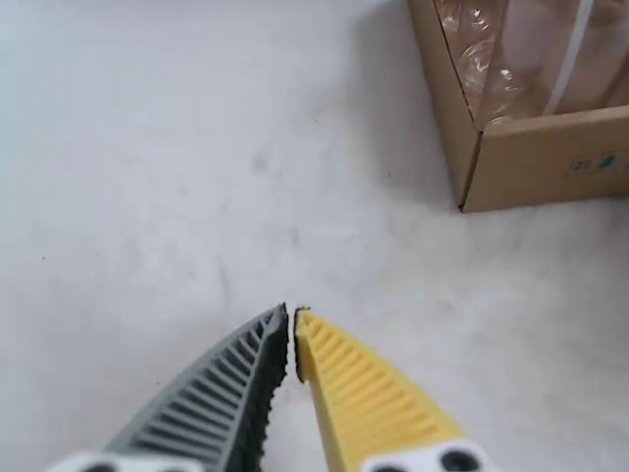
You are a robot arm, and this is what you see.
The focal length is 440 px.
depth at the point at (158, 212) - 21.9 cm
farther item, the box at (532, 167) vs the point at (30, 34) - the point at (30, 34)
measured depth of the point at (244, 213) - 21.2 cm
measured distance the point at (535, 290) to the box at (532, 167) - 4.9 cm
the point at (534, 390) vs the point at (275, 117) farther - the point at (275, 117)
